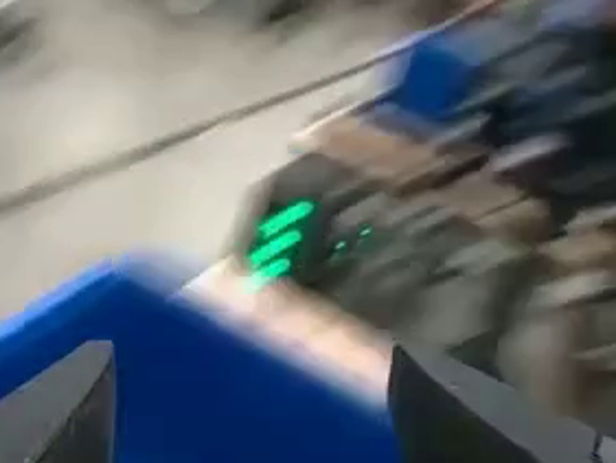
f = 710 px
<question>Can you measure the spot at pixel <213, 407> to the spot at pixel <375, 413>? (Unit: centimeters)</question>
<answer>Approximately 17.1 centimeters.</answer>
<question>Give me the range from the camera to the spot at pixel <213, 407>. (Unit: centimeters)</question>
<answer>About 70.2 centimeters.</answer>
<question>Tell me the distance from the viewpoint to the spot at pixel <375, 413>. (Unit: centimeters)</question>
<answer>Somewhere near 62.7 centimeters.</answer>
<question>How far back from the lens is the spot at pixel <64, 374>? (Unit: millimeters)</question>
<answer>Estimated at 86 millimeters.</answer>
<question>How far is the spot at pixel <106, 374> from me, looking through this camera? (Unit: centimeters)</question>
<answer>It's roughly 8.9 centimeters from the lens.</answer>
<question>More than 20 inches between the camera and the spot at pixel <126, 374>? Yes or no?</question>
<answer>yes</answer>
